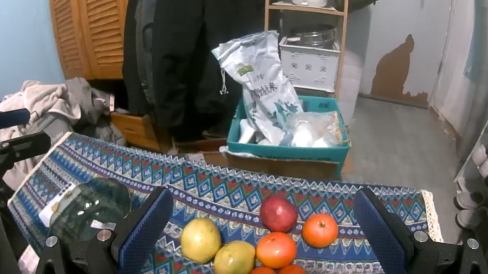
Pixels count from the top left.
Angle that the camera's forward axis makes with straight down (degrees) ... 51
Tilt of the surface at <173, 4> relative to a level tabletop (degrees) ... 72
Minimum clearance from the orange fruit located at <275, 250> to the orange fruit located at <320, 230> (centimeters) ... 3.0
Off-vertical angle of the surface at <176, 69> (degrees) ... 12
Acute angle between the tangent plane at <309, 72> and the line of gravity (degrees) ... 0
